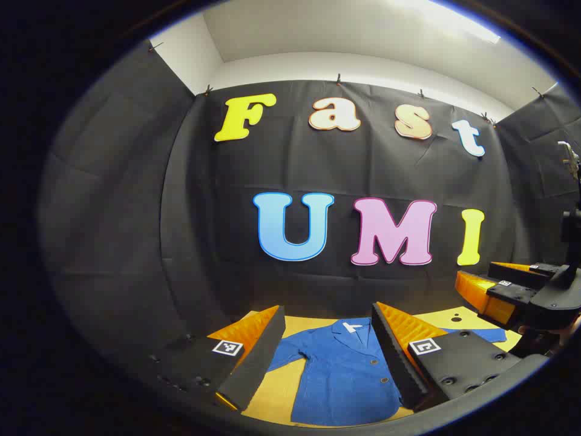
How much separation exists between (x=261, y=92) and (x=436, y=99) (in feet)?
3.497

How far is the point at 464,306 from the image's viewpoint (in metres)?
0.590

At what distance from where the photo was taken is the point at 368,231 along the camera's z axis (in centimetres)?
74.1

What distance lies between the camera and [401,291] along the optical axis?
0.695 m

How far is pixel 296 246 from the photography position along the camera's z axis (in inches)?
31.54

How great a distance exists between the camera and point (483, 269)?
0.581 m

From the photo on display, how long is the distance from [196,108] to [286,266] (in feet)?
3.694

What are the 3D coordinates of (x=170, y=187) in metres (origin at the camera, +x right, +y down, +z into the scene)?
(-0.596, -0.168, 0.809)

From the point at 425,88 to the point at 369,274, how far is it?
53.29 inches

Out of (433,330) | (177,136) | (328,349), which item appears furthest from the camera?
(177,136)

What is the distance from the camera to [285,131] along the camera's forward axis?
0.836 m

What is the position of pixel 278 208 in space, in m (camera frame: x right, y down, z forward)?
(-0.051, -0.045, 0.820)

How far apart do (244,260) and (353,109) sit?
97.8 centimetres

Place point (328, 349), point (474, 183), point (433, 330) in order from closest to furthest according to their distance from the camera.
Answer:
point (433, 330)
point (328, 349)
point (474, 183)

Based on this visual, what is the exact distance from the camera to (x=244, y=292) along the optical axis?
864 mm

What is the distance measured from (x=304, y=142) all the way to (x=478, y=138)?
3.353ft

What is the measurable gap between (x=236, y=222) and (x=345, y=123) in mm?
718

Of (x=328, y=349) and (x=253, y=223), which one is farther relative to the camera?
(x=253, y=223)

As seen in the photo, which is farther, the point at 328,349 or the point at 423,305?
the point at 423,305

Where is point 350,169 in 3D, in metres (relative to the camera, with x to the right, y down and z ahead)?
(0.251, -0.240, 0.776)

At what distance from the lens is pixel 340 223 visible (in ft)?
2.535

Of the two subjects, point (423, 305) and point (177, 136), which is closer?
point (423, 305)

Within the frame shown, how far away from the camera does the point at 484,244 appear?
23.45 inches
